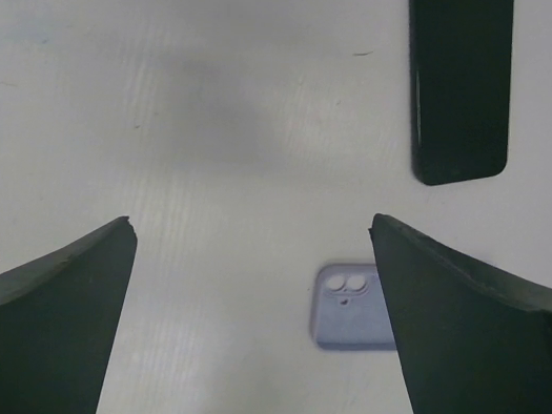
### How far must you still advance to be level with the phone at (x=460, y=6)?
Options: 17.8 cm | 8.6 cm
17.8 cm

### What lateral offset separates the phone at (x=460, y=6) from the gripper's fingertips?
Options: left 13.7 cm | right 13.7 cm
right 13.7 cm

